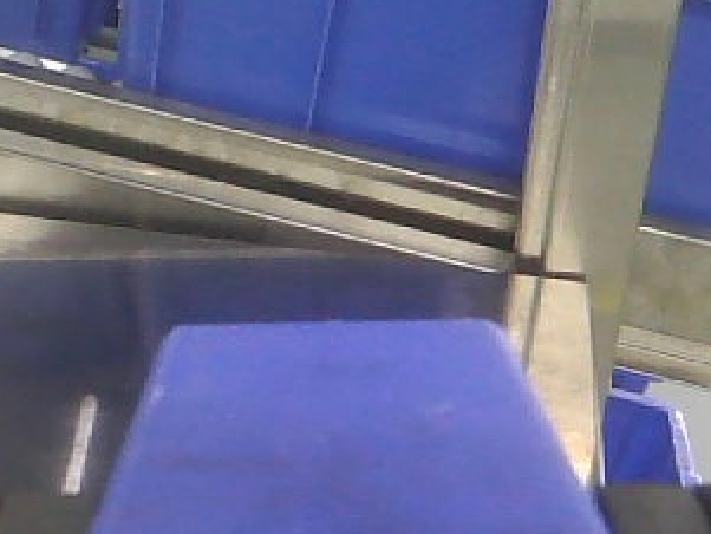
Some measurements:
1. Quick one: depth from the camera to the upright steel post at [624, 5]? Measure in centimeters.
61.1 centimeters, roughly.
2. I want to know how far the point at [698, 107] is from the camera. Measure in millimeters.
711 millimeters, roughly.
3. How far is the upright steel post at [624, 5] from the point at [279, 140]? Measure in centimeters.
Straight line: 22.4 centimeters.
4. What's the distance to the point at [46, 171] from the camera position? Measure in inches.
About 27.7 inches from the camera.
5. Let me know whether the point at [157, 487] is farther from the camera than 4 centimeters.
Yes
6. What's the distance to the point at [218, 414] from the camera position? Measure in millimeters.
It's about 104 millimeters away.
